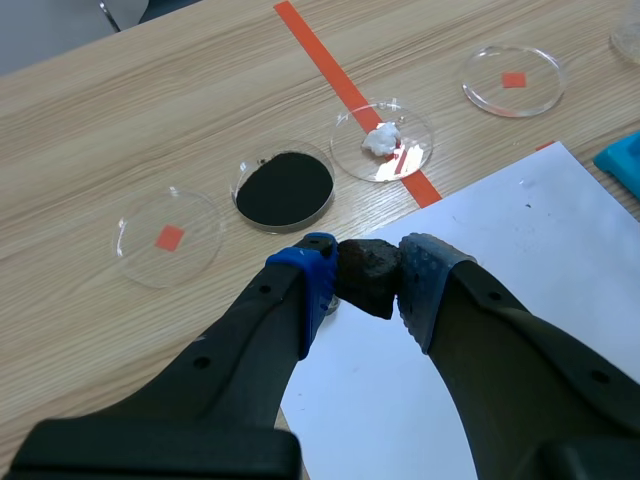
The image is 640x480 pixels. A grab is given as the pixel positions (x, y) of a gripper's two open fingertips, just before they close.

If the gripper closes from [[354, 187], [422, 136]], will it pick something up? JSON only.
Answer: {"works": false, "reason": "slips"}

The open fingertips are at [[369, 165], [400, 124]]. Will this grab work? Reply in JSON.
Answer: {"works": true}

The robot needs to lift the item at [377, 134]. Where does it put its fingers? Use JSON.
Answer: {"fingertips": [[364, 130], [405, 158]]}

